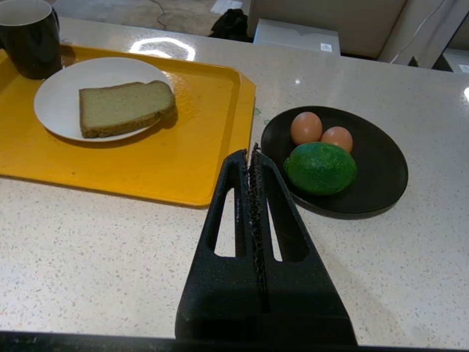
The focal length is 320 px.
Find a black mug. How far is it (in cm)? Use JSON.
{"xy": [27, 36], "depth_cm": 46.7}
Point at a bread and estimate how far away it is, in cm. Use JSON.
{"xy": [125, 107], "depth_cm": 46.5}
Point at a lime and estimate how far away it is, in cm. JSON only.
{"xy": [320, 168], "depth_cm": 37.8}
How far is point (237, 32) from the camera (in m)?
2.181
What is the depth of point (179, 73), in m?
0.569
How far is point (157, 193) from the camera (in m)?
0.405
